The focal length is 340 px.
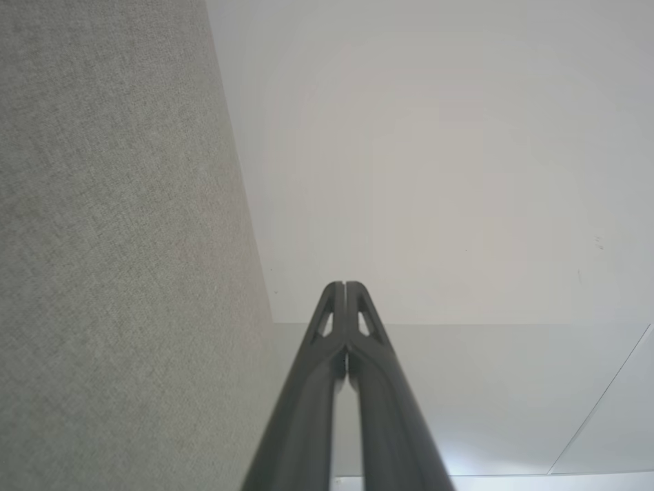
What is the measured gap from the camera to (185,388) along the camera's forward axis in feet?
0.842

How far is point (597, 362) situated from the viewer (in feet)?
2.553

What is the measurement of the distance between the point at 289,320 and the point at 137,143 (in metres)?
0.662

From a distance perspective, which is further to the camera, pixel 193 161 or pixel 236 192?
pixel 236 192

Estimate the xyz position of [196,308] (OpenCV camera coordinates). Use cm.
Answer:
(-10.1, 4.9, 27.1)

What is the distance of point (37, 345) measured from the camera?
0.144 meters

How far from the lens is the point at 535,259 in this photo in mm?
624

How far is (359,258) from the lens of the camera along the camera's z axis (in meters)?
0.698

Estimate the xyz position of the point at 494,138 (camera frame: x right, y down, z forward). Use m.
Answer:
(0.270, -0.172, 0.520)

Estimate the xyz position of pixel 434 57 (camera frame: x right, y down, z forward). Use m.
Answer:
(0.158, -0.277, 0.475)

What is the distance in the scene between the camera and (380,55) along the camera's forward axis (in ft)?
1.585

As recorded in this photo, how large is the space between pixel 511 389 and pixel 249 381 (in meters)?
0.788

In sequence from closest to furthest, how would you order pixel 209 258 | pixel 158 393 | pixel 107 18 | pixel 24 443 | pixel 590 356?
pixel 24 443 < pixel 107 18 < pixel 158 393 < pixel 209 258 < pixel 590 356

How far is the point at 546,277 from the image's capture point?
64.5cm

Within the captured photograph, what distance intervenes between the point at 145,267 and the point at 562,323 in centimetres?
82.4

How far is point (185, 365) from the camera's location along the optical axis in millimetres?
255

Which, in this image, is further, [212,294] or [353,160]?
[353,160]

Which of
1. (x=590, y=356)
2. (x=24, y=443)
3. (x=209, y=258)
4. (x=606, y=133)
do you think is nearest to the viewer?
(x=24, y=443)

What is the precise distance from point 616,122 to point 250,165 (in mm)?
586

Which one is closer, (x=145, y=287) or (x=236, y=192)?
(x=145, y=287)

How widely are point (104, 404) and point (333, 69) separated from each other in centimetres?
49.1

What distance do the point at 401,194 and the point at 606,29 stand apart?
36.7 cm

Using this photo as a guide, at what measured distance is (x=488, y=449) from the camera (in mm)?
1064
